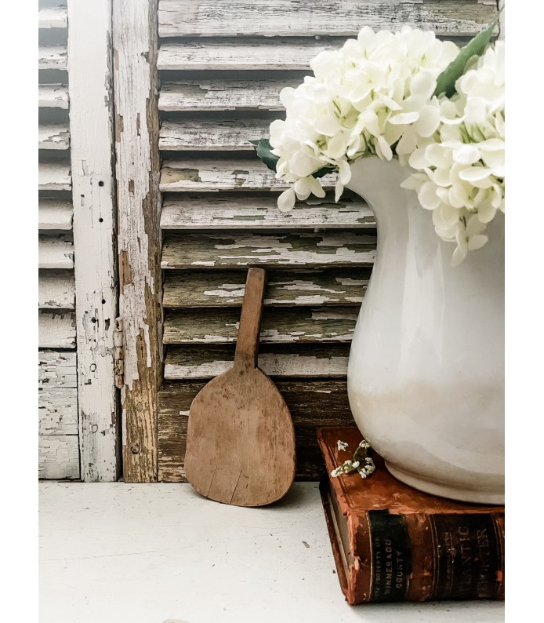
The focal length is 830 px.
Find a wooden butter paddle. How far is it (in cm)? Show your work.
Location: (241, 424)
Edges: (237, 504), (251, 268)
Apparent size = √((251 − 237)² + (504 − 268)²) = 236 px
Real size ≈ 24.8 cm
Depth = focal length × real size / apparent size = 830 × 24.8 / 236 = 87.2 cm
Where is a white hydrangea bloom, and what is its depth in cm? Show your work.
Location: (466, 156)
Edges: (451, 263), (487, 48)
Apparent size = √((487 − 451)² + (263 − 48)²) = 218 px
Real size ≈ 16.3 cm
Depth = focal length × real size / apparent size = 830 × 16.3 / 218 = 62.1 cm
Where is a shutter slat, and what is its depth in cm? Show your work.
Location: (262, 213)
Edges: (161, 213), (372, 215)
Apparent size = √((372 − 161)² + (215 − 213)²) = 211 px
Real size ≈ 22.9 cm
Depth = focal length × real size / apparent size = 830 × 22.9 / 211 = 90.1 cm
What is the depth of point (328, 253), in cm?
90.5
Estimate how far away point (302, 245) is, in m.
0.907
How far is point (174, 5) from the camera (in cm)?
87.8
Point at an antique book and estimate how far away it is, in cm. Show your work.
Location: (405, 535)
Edges: (320, 486), (502, 590)
Apparent size = √((502 − 320)² + (590 − 486)²) = 210 px
Real size ≈ 17.2 cm
Depth = focal length × real size / apparent size = 830 × 17.2 / 210 = 68.0 cm
